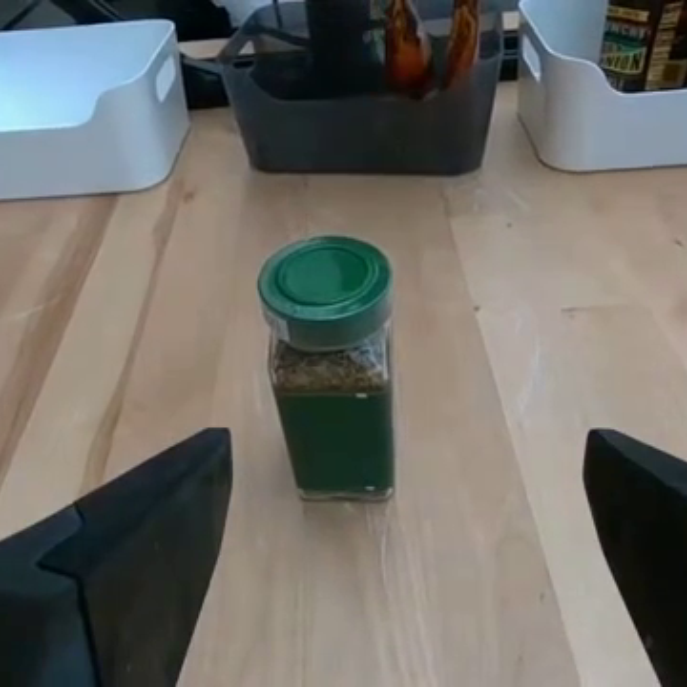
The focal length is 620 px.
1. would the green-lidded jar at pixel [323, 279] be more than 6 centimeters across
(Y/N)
N.
